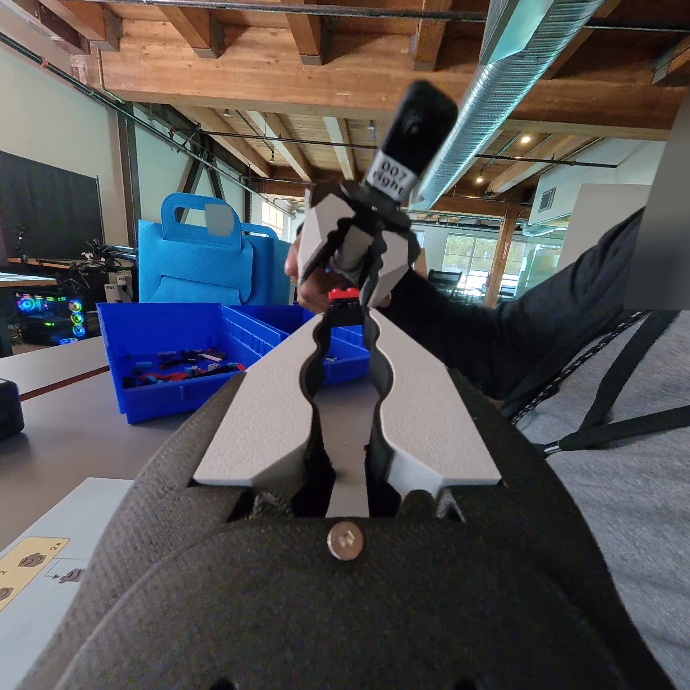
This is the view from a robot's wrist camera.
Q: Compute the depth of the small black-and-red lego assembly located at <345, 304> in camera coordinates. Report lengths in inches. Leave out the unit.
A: 5.5
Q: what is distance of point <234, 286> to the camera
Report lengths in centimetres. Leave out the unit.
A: 67.5
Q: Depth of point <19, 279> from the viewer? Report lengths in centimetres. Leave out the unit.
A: 166.6
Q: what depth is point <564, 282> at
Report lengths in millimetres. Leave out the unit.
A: 368
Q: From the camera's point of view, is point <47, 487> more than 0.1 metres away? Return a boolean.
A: True
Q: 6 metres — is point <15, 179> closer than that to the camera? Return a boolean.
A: True
